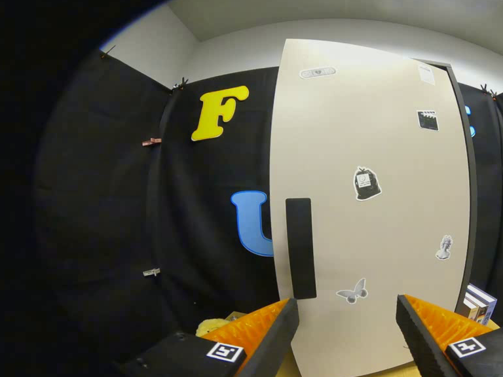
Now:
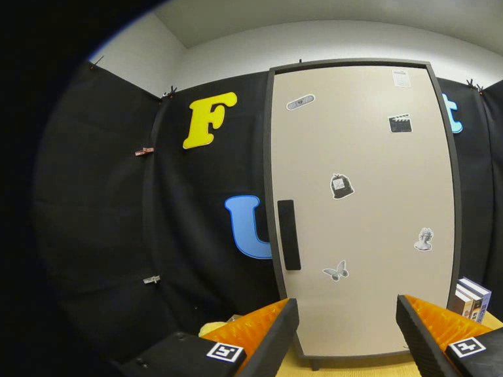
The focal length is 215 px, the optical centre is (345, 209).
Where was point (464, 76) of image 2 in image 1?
[478, 80]
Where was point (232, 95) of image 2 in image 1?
[244, 88]
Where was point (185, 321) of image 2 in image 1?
[184, 316]
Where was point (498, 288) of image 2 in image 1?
[502, 296]
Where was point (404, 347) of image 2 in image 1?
[406, 354]
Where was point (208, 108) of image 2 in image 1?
[219, 101]
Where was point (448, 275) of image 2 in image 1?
[458, 283]
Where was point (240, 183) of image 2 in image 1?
[248, 178]
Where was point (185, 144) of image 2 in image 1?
[194, 136]
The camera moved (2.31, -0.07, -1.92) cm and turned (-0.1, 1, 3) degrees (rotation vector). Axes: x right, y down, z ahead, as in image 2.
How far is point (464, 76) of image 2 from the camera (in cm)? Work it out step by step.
In image 1: (478, 80)
Lens distortion: too large to triangulate
Depth ~ 101.2 cm
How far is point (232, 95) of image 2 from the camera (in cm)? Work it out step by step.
In image 1: (244, 88)
Lens distortion: too large to triangulate
Depth ~ 80.7 cm
